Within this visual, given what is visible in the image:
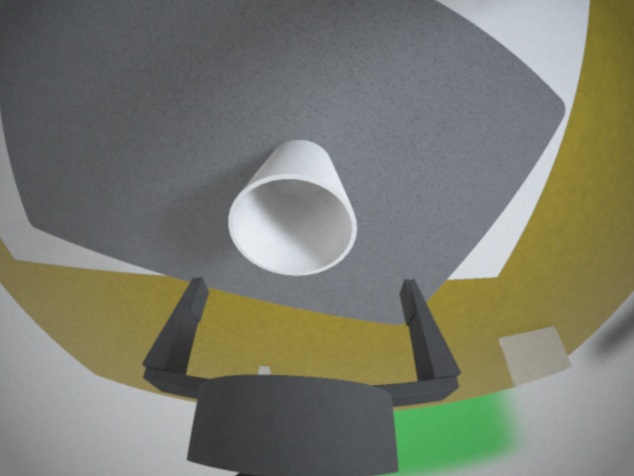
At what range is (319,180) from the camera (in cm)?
15.3

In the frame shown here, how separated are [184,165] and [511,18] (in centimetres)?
33.5

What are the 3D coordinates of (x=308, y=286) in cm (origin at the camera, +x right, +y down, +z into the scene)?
(-1.2, 6.3, 35.5)

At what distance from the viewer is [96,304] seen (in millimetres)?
1883

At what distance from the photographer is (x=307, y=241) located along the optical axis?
22.3cm

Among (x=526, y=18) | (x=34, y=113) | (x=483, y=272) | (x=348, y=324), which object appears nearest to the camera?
(x=526, y=18)

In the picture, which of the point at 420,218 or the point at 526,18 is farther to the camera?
the point at 420,218

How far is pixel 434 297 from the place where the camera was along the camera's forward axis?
5.442ft

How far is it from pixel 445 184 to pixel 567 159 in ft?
4.654

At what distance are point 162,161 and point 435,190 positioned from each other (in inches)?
10.92

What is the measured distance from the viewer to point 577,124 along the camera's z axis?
0.830 m

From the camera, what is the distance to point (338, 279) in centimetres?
34.6

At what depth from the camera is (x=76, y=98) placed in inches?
7.05

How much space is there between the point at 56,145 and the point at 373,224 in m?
0.394

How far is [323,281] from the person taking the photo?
0.348 metres

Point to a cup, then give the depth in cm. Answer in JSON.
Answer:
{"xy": [294, 213], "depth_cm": 24.5}

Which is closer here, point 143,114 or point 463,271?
point 143,114

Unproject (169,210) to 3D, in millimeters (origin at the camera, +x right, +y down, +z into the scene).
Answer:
(-166, -31, 276)
